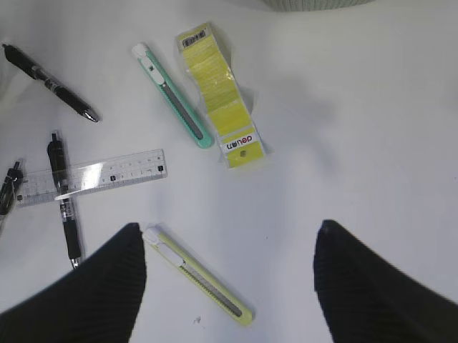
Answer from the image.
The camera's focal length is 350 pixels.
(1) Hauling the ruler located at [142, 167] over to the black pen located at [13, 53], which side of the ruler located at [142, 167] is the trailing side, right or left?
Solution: right
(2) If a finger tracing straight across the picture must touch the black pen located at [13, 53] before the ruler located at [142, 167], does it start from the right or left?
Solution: left
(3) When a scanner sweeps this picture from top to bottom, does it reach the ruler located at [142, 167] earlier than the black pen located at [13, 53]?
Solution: no
